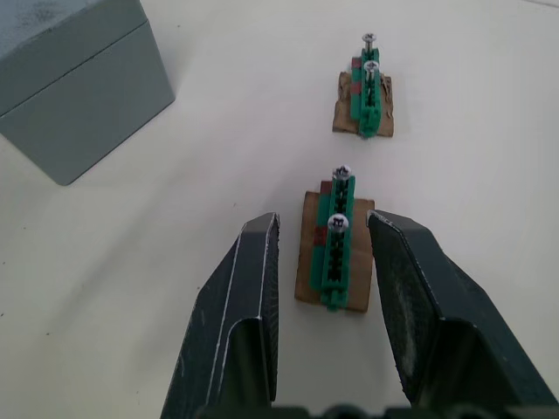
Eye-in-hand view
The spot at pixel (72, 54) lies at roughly 11 centimetres from the camera.
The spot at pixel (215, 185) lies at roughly 14 centimetres from the camera.
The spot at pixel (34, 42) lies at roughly 10 centimetres from the camera.
